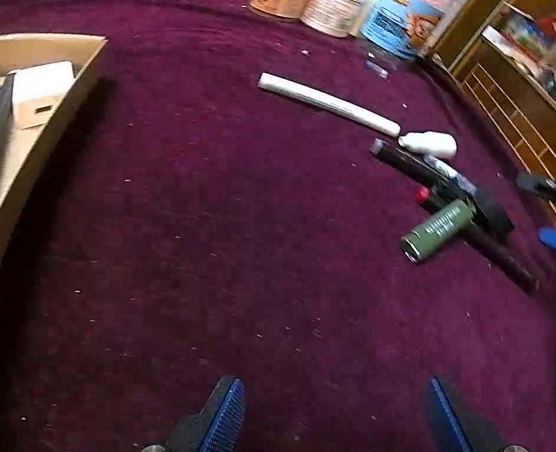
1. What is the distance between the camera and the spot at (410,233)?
23.5 cm.
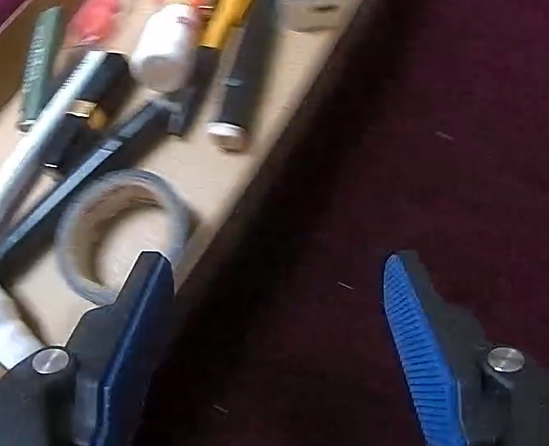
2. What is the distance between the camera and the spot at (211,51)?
23.9 cm.
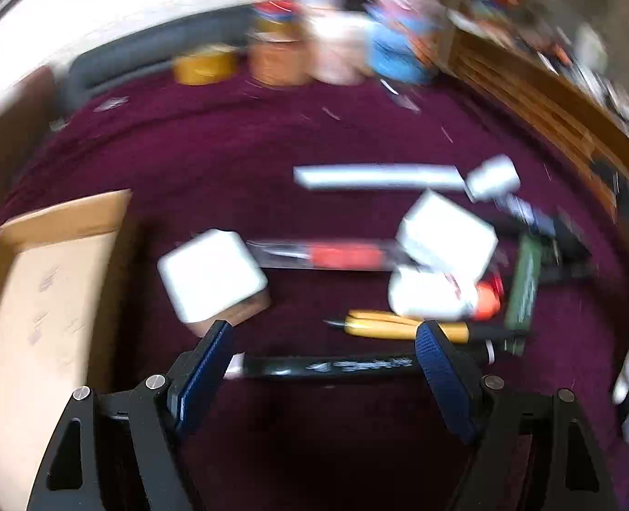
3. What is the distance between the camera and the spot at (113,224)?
16.0 cm.
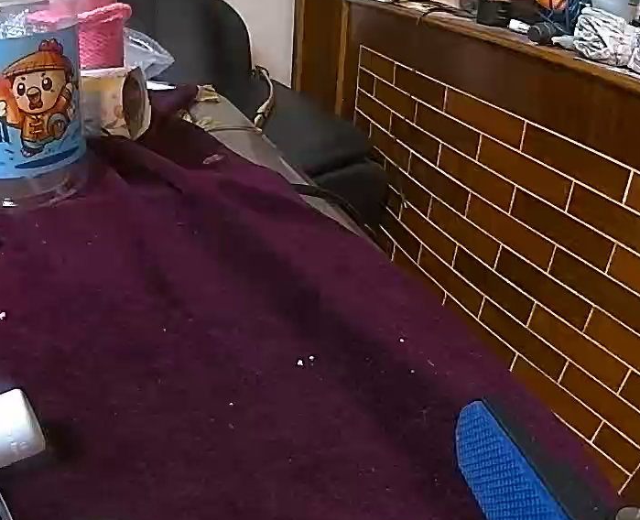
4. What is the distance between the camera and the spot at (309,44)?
150.7 cm.
